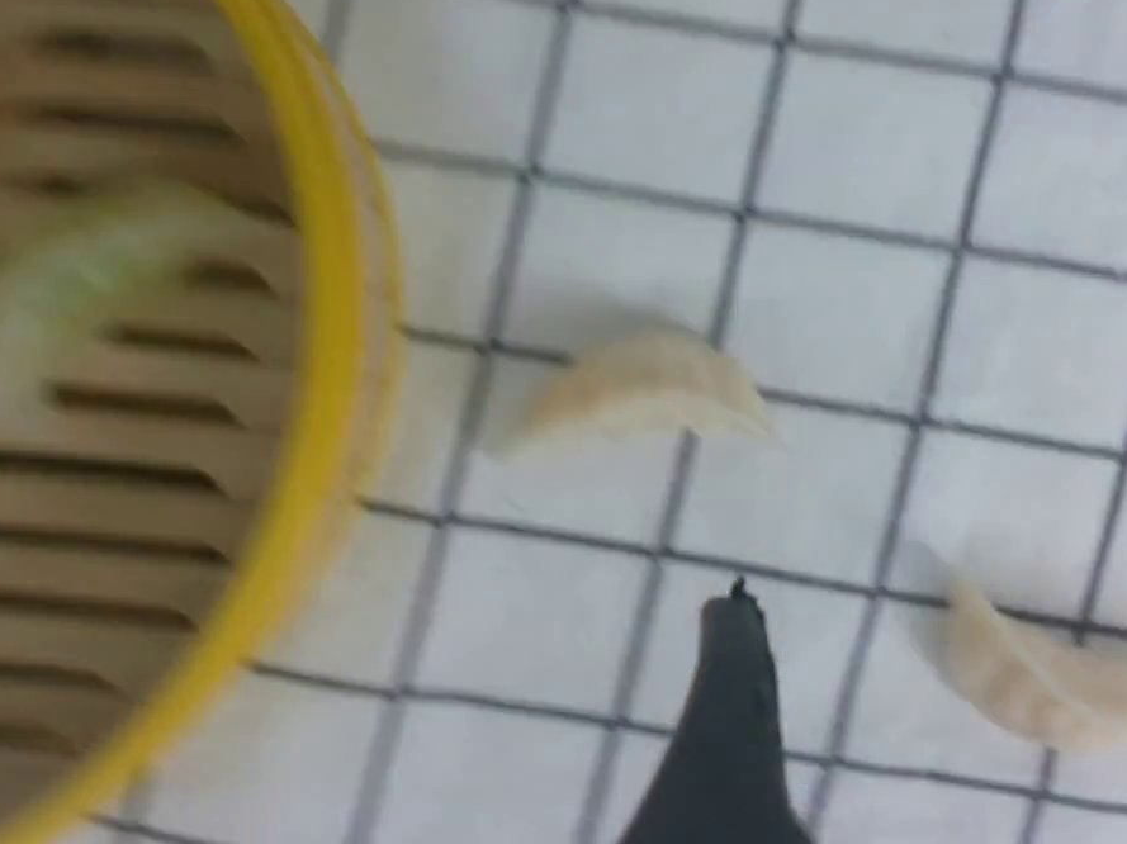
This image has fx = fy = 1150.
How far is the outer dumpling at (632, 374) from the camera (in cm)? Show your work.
Physical size ~ 2.0 cm
Opposite edges: (630, 338), (636, 433)
Size in pixels = sqrt((636 - 630)**2 + (433 - 338)**2) = 95 px
Depth = focal length * physical size / size in pixels = 1150 * 2.0 / 95 = 24.2 cm
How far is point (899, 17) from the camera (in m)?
0.247
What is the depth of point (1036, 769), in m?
0.252
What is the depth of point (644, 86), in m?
0.245
